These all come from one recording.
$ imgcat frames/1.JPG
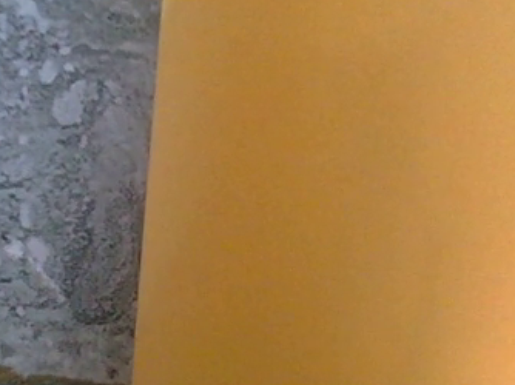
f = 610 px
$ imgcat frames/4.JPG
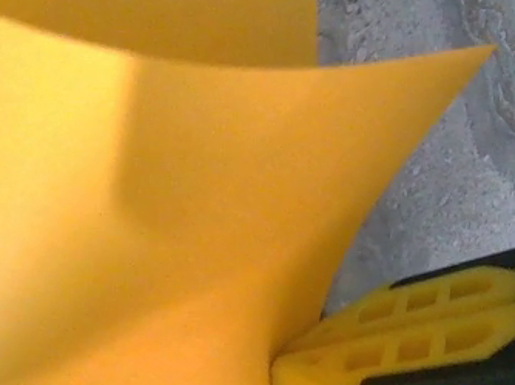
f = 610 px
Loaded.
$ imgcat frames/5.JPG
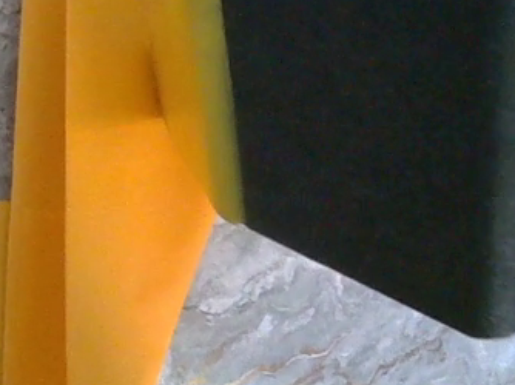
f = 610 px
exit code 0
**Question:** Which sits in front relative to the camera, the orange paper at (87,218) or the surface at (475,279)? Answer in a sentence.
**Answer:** Comparing the orange paper at (87,218) with the surface at (475,279), the nearer to the camera is the surface at (475,279).

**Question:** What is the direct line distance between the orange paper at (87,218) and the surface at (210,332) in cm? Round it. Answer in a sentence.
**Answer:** Taking depth into account, the orange paper at (87,218) and the surface at (210,332) are 4 cm apart.

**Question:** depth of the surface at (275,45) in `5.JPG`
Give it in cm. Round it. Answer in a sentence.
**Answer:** As far as I can tell, the surface at (275,45) in `5.JPG` is 7 cm from the camera.

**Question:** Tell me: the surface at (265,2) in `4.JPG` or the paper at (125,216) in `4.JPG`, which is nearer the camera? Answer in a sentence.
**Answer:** Out of the surface at (265,2) in `4.JPG` and the paper at (125,216) in `4.JPG`, closest to the camera is the paper at (125,216) in `4.JPG`.

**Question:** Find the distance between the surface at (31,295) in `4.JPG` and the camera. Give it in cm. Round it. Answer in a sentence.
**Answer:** The depth at the surface at (31,295) in `4.JPG` is 10 cm.

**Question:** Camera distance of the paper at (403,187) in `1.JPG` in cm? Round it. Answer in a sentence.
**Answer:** The paper at (403,187) in `1.JPG` lies at roughly 8 cm from the camera.

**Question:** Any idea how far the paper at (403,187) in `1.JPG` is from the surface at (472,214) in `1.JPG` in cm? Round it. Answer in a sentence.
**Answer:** A string stretched from the paper at (403,187) in `1.JPG` to the surface at (472,214) in `1.JPG` would measure 1 cm.

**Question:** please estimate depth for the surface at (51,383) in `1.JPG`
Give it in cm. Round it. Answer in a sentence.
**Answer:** The surface at (51,383) in `1.JPG` lies at roughly 8 cm from the camera.

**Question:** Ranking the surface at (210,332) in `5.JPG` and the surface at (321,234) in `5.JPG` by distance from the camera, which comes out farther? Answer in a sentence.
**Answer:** Of the surface at (210,332) in `5.JPG` and the surface at (321,234) in `5.JPG`, the one sitting further away is the surface at (210,332) in `5.JPG`.

